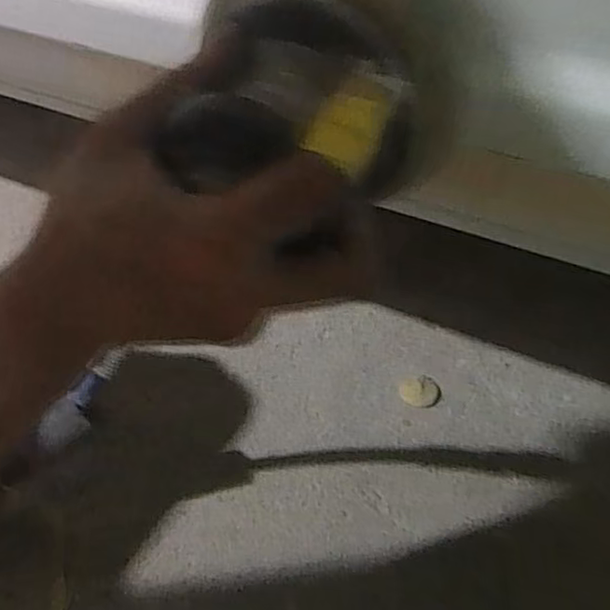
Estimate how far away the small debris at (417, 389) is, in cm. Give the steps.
Endpoints: (398, 392), (441, 392)
Actual size ≈ 4.0 cm
Size in the image = 441 − 398 = 43 px
Focal length ≈ 630 px
Depth = focal length × actual size ÷ size in the image = 630 × 4.0 ÷ 43 = 58.6 cm
